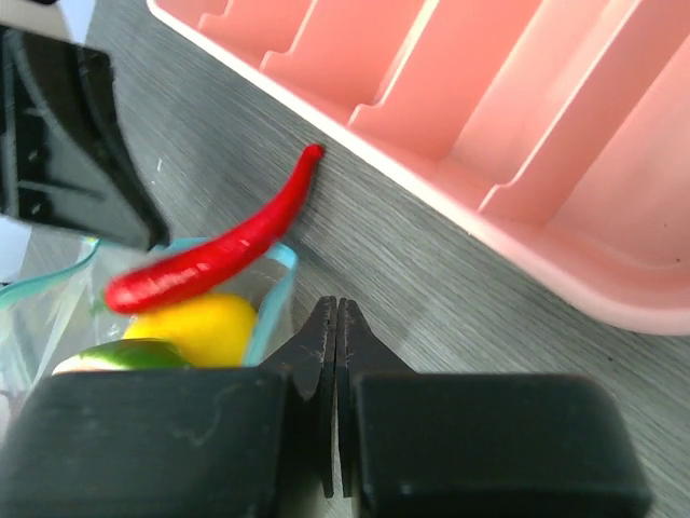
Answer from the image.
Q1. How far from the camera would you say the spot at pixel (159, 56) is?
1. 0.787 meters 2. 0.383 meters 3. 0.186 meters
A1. 2

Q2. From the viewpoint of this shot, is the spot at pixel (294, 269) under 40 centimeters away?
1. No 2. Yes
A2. 2

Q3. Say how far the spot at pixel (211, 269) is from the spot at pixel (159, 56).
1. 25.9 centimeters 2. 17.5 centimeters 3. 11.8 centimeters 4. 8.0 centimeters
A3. 1

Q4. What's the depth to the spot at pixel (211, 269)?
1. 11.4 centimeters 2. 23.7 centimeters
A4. 2

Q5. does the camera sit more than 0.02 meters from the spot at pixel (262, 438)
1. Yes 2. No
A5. 1

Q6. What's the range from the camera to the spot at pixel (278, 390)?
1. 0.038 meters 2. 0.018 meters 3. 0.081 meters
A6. 1

